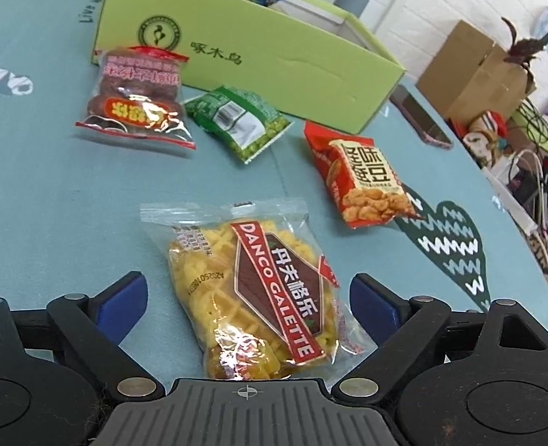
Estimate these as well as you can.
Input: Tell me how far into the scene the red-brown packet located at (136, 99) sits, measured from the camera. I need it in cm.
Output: The red-brown packet located at (136, 99) sits about 23.9 centimetres away.
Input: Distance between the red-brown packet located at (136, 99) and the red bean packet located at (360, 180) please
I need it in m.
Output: I'd say 0.177 metres.
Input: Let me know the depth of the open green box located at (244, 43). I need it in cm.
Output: Estimated at 29.2 centimetres.
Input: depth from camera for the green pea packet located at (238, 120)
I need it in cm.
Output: Around 27.4 centimetres.
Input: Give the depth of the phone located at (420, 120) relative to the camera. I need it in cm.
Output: It's roughly 52.6 centimetres from the lens.
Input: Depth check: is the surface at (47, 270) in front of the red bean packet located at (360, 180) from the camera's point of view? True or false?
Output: true
